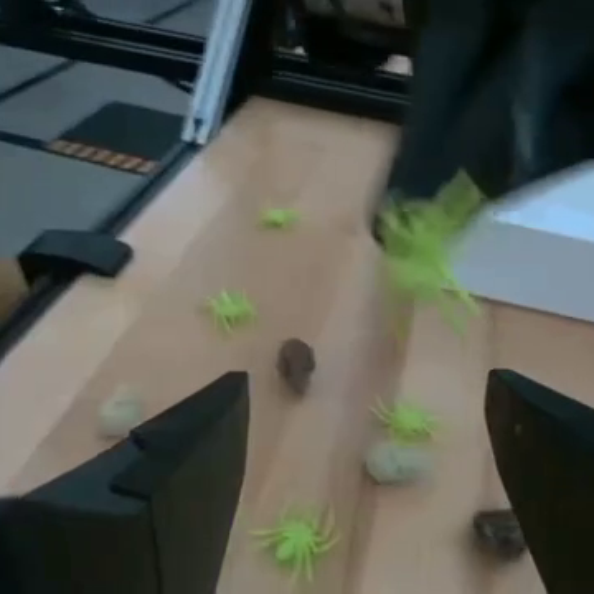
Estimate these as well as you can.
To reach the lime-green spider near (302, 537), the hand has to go left.
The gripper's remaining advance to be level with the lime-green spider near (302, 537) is 0.062 meters.
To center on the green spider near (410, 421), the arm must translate right.
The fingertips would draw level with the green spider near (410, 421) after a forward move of 0.114 meters.
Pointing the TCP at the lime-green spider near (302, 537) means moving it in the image down.
